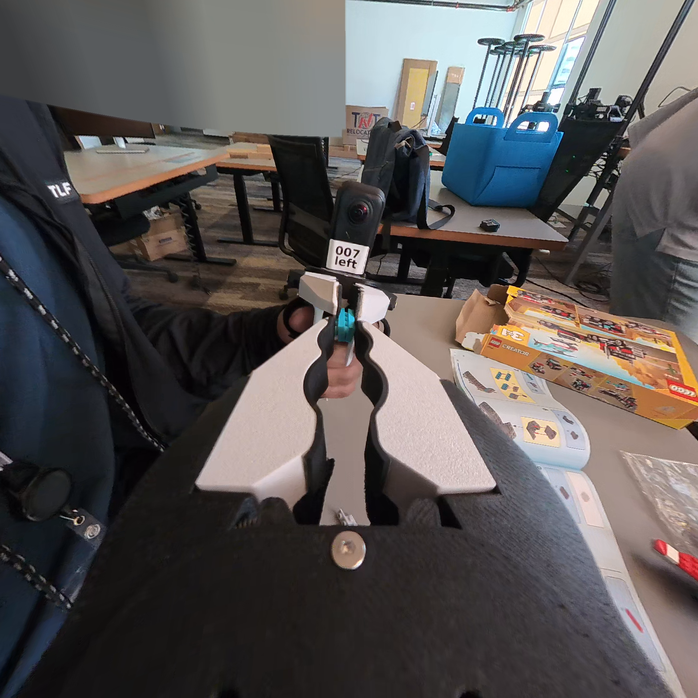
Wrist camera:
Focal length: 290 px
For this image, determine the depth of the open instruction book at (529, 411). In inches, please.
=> 13.9
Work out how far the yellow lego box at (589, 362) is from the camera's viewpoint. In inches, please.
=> 16.2
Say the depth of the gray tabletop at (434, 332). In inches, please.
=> 20.6
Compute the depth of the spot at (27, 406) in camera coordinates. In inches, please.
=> 7.7
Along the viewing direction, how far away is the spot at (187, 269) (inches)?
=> 89.4
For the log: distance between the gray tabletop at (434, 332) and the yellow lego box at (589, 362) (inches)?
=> 8.7
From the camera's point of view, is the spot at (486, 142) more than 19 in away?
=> Yes.
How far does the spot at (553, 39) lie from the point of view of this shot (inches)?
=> 189.3
